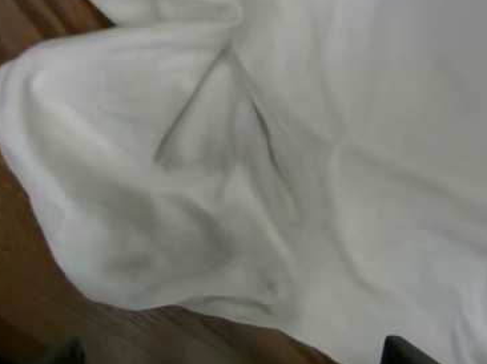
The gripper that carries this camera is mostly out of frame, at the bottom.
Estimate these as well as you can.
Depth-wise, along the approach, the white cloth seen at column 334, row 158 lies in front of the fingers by 12 cm.
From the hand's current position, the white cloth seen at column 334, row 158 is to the right.
